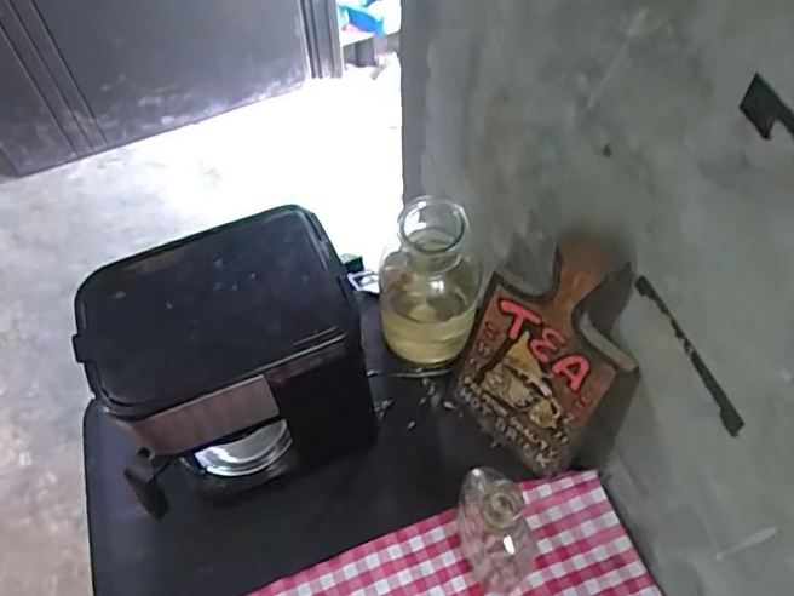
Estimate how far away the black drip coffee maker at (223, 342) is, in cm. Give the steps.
Endpoints: (96, 402), (360, 312)
Actual size ≈ 24.5 cm
Size in pixels = √((360 − 96)² + (402 − 312)²) = 279 px
Focal length ≈ 690 px
Distance from the camera = focal length × actual size ÷ size in pixels = 690 × 24.5 ÷ 279 = 60.6 cm
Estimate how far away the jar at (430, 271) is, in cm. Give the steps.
Endpoints: (430, 196), (430, 366)
Actual size ≈ 17.4 cm
Size in pixels = 366 − 196 = 170 px
Distance from the camera = focal length × actual size ÷ size in pixels = 690 × 17.4 ÷ 170 = 70.6 cm
